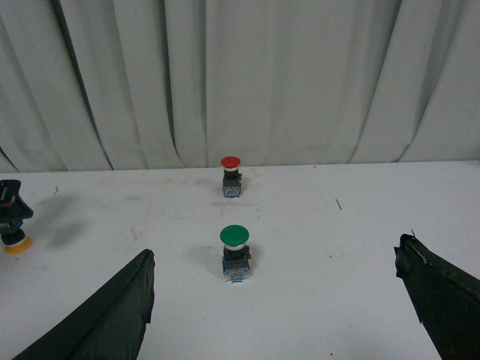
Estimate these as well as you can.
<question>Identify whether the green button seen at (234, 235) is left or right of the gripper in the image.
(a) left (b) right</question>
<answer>a</answer>
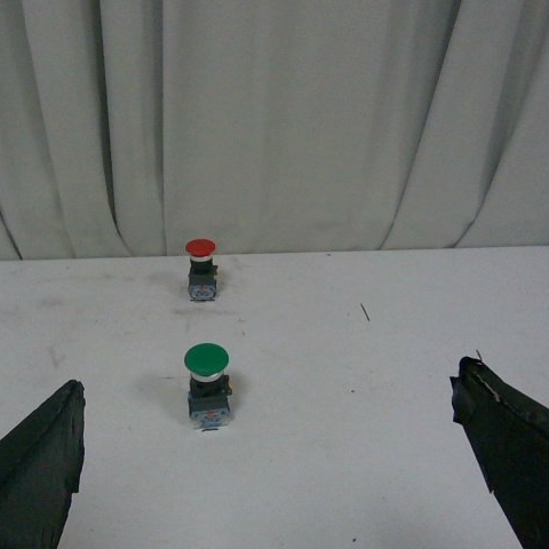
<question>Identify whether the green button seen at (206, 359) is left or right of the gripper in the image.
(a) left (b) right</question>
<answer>a</answer>
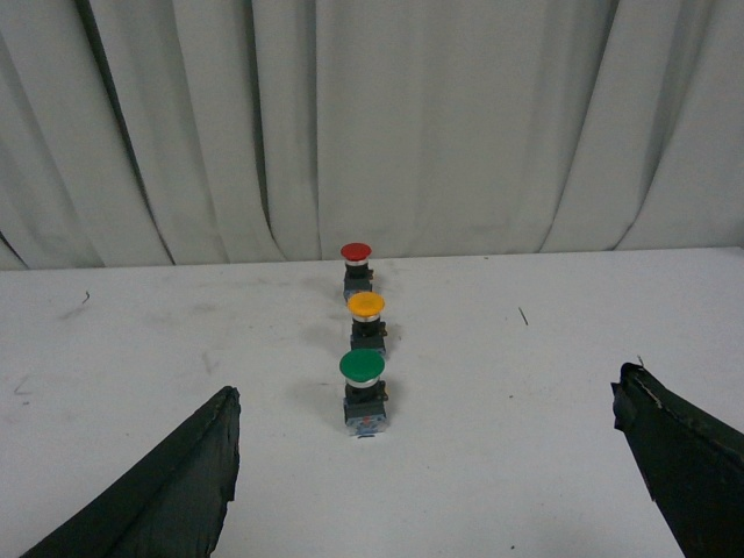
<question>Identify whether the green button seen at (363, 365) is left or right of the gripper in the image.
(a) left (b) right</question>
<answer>a</answer>
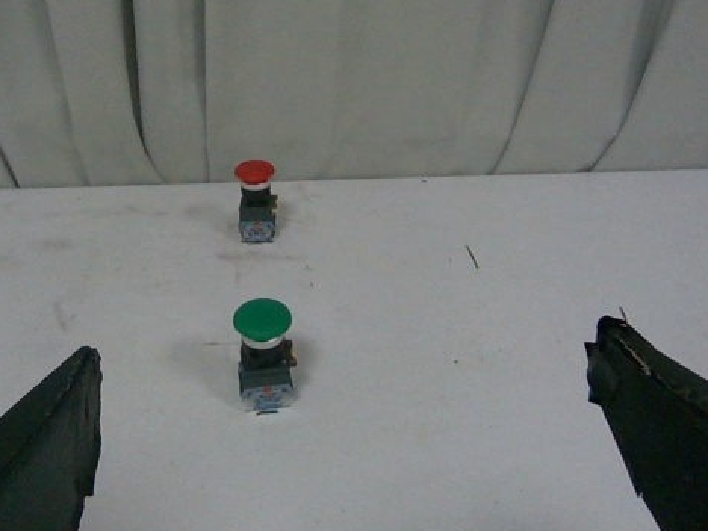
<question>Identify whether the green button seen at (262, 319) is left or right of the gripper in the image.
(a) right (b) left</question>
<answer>b</answer>
